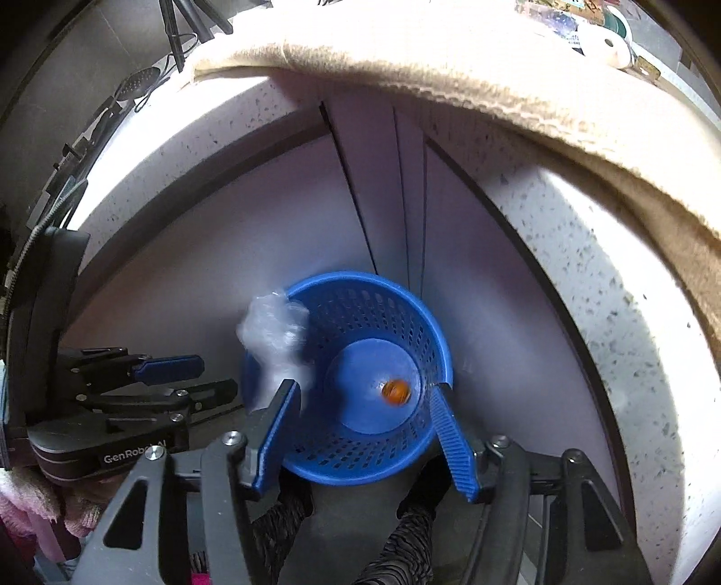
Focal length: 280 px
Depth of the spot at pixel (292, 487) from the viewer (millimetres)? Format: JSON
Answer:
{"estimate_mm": 713}
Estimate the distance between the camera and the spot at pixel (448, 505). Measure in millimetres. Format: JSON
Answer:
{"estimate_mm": 680}
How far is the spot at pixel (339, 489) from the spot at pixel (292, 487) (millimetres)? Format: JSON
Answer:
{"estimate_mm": 151}
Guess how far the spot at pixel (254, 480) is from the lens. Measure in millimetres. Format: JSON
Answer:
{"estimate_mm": 62}
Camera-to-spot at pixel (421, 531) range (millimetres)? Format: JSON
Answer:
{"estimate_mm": 467}
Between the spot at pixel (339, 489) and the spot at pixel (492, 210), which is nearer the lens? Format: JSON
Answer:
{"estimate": "spot at pixel (492, 210)"}
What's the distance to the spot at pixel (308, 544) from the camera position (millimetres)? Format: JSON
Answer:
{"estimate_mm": 688}
